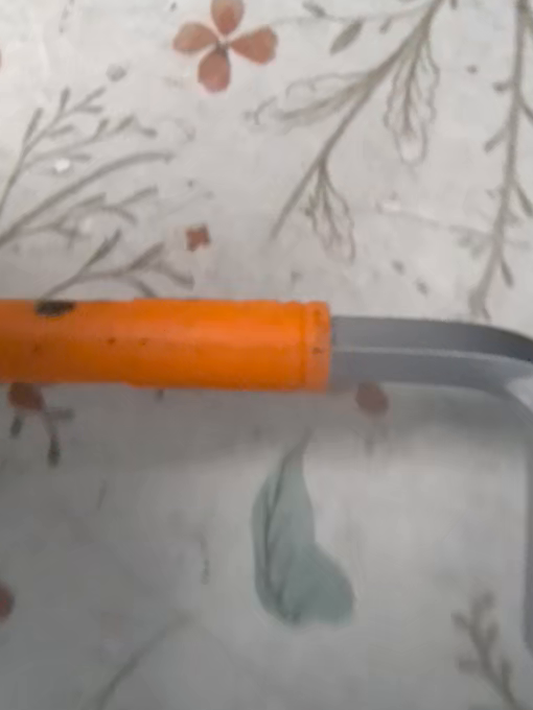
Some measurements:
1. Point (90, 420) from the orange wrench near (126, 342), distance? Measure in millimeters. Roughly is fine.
approx 31 mm
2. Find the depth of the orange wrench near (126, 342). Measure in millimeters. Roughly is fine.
It's about 80 mm away.
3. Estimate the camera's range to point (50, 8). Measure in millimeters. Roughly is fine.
Point (50, 8) sits about 108 mm away.
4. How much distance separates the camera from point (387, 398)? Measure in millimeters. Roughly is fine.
Point (387, 398) sits about 107 mm away.
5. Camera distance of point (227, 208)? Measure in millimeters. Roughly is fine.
It's about 107 mm away.
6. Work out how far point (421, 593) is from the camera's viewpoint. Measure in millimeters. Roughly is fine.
Around 107 mm.
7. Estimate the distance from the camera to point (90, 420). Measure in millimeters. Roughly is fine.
Close to 108 mm.
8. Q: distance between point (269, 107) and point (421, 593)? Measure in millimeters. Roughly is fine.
It comes to 77 mm.
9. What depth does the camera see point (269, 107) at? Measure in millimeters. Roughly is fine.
It's roughly 107 mm from the lens.
